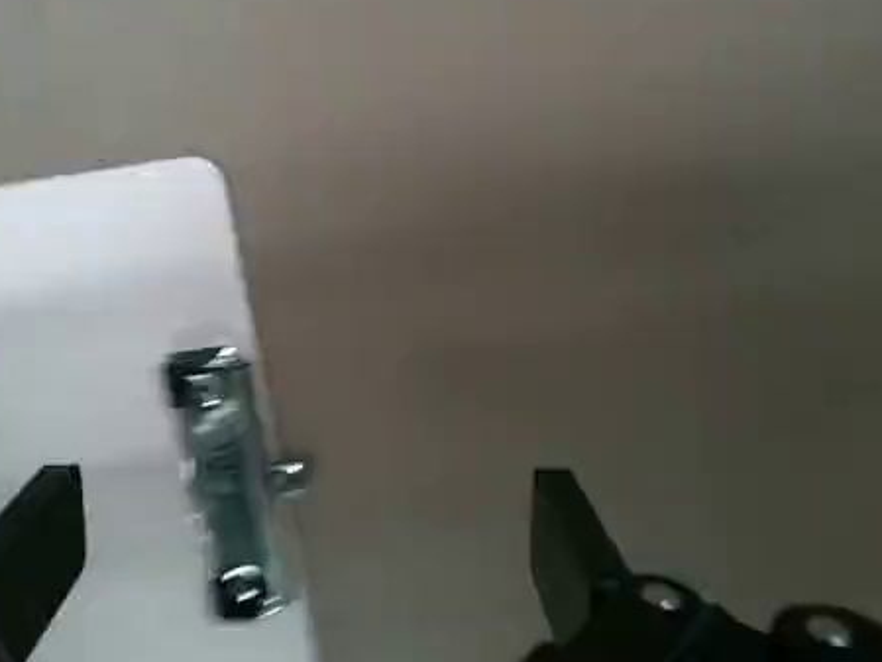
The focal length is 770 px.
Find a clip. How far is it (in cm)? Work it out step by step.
Location: (222, 482)
Edge pixels: (187, 491), (308, 466)
Size in the image = √((308 - 187)² + (491 - 466)²) = 124 px
Physical size ≈ 4.2 cm
Depth = focal length · physical size / size in the image = 770 · 4.2 / 124 = 26.1 cm
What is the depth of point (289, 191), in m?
0.24
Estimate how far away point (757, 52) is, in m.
0.23
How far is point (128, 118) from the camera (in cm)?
23.7
